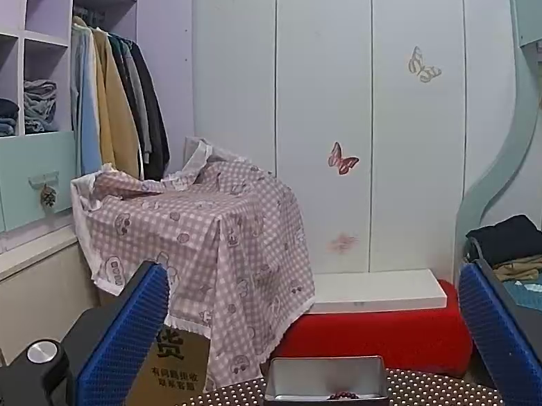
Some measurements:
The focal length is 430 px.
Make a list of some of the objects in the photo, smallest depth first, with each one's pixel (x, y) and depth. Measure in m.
1. pink checkered cloth: [227, 235], 1.100 m
2. folded dark clothes: [39, 96], 1.150 m
3. tan jacket: [119, 141], 1.374 m
4. white flat box: [410, 289], 1.627 m

